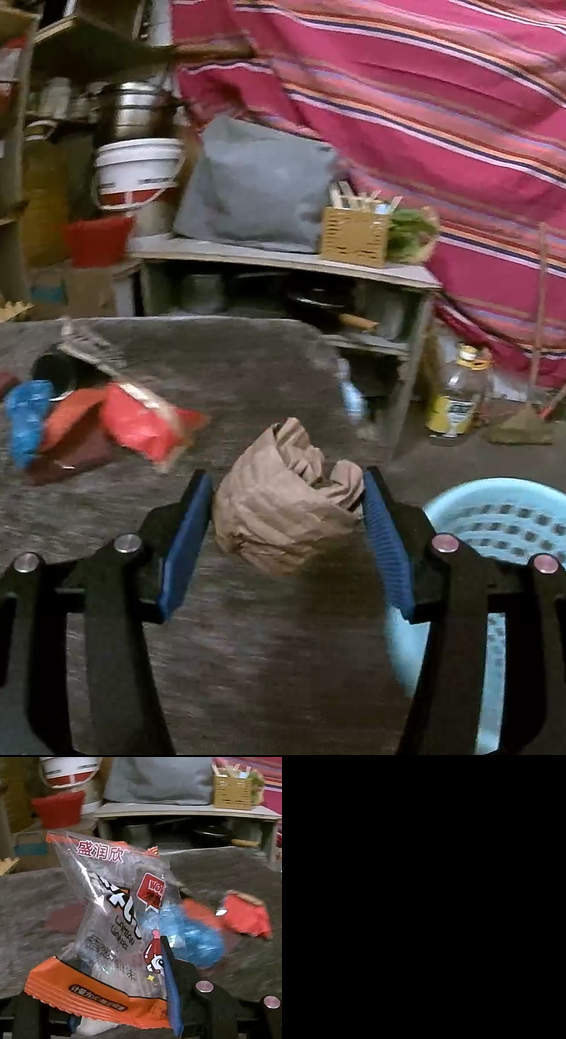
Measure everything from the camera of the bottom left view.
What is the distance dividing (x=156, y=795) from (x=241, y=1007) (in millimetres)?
960

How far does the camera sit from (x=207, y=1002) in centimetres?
7.1

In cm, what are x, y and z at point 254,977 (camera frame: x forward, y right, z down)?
(25.0, 14.3, 10.0)

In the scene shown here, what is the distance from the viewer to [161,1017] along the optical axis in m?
0.086

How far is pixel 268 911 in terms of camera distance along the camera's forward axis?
0.354 m

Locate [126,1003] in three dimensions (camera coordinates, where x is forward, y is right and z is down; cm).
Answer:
(7.8, -0.5, 3.9)

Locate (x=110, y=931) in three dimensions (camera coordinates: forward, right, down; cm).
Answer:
(9.3, -1.2, 1.4)

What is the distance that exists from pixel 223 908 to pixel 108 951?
269 mm

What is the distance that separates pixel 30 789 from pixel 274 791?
4.410ft

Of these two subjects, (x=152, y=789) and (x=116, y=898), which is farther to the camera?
(x=152, y=789)

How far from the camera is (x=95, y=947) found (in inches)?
3.22

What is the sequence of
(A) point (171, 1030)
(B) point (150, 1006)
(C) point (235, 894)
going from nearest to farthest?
(B) point (150, 1006)
(A) point (171, 1030)
(C) point (235, 894)

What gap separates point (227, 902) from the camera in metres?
0.313

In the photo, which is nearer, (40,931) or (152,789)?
(40,931)

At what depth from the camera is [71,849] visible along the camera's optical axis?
11.3 cm

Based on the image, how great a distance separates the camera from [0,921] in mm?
372

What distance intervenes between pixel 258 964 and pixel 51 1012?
27.6cm

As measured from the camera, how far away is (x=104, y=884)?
109mm

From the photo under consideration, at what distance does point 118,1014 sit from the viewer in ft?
0.251

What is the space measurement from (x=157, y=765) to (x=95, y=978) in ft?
3.057

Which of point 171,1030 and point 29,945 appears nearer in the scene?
point 171,1030

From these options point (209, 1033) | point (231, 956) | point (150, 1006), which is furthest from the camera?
point (231, 956)

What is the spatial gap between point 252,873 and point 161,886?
41.0 centimetres
